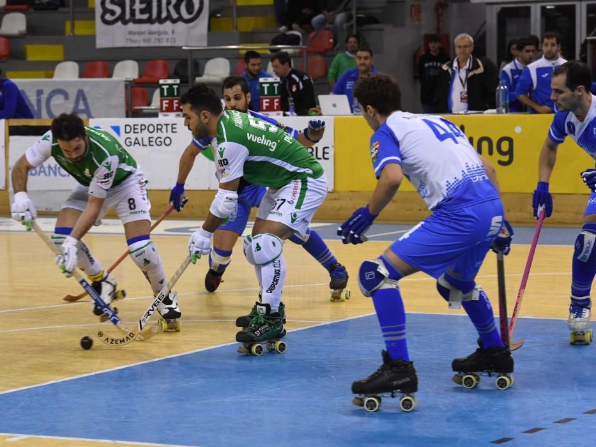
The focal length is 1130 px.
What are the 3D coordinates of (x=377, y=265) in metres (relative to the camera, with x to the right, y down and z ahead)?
(0.45, 0.24, 6.34)

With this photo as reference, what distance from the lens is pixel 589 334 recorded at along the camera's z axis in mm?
8282

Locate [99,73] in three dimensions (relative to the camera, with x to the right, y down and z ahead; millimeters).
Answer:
(-4029, -3051, 22841)

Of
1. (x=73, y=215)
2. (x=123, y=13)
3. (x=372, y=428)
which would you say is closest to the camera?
(x=372, y=428)

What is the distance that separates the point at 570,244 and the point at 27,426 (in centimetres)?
906

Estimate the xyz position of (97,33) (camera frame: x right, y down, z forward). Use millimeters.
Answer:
(-4048, -3835, 22732)

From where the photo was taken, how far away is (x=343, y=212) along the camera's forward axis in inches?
662

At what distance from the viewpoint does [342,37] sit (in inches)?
846

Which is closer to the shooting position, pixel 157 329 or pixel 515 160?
pixel 157 329

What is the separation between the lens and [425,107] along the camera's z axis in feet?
63.2

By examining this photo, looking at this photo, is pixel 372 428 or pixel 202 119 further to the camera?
pixel 202 119

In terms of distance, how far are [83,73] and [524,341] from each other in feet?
55.1

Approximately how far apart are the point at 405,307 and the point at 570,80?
283cm

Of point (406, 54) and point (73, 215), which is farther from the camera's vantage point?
point (406, 54)

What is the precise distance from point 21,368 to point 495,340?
3226 mm

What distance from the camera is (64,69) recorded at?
23.1m

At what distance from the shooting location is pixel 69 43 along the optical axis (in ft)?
78.6

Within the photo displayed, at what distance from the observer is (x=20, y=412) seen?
6.42m

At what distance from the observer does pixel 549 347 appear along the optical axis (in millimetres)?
8165

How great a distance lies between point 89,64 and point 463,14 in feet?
25.3

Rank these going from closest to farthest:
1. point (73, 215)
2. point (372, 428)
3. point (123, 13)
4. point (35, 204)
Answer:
point (372, 428)
point (73, 215)
point (35, 204)
point (123, 13)

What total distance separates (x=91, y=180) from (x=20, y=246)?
616 cm

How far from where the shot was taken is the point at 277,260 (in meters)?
8.17
